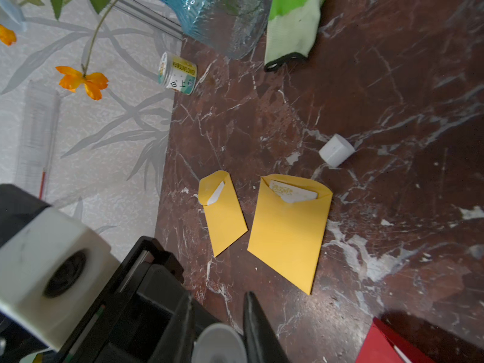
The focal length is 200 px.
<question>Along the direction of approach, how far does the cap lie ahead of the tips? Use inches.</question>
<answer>5.1 inches</answer>
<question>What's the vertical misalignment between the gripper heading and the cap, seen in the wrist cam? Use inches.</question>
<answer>0.8 inches up</answer>
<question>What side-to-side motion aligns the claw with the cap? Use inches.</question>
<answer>4.6 inches right</answer>
